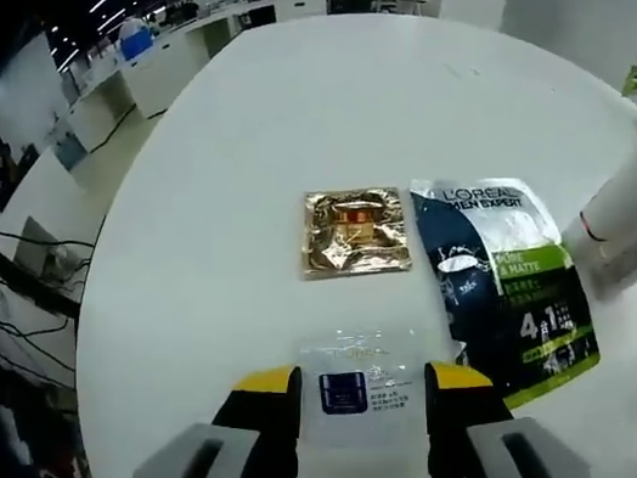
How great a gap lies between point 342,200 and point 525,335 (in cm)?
14.5

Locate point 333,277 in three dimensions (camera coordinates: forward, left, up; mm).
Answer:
(143, -8, -22)

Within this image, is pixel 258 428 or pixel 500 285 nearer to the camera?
pixel 258 428

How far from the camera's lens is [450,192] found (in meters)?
0.160

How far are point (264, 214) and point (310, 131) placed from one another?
0.309 ft

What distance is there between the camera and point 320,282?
0.143m

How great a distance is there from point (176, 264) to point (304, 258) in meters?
0.096

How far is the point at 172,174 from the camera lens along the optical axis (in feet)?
0.722

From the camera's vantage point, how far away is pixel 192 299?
0.489 feet

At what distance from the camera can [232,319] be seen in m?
0.139

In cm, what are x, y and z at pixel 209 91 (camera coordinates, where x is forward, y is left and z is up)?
(31.7, 17.2, 21.9)

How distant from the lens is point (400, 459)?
8.7 centimetres

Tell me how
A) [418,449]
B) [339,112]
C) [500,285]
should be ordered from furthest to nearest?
[339,112] → [500,285] → [418,449]

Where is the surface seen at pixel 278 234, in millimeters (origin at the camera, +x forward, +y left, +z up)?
(164, 25, 3)

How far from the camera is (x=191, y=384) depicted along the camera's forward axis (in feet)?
0.398

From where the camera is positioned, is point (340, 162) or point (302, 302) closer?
point (302, 302)

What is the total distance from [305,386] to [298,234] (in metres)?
0.090

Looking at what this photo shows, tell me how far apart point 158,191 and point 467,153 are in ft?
0.926

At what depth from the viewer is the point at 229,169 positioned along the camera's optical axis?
0.676ft

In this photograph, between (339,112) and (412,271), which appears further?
(339,112)

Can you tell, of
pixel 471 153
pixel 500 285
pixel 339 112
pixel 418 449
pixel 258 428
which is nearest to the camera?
pixel 258 428

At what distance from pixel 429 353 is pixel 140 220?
250mm

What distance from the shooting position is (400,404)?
10.3cm
